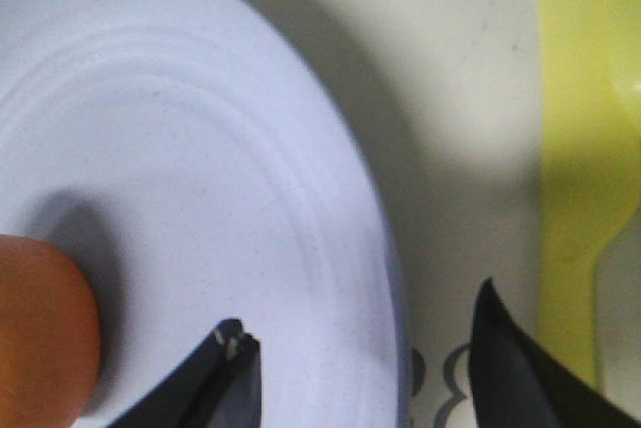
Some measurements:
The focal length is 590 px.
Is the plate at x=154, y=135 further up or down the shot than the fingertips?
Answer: up
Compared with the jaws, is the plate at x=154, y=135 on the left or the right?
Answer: left
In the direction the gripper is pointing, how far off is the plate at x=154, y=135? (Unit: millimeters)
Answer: ~94 mm
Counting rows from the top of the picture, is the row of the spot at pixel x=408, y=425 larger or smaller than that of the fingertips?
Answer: larger
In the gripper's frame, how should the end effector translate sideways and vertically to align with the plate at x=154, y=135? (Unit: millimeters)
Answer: left by 69 mm, up by 20 mm
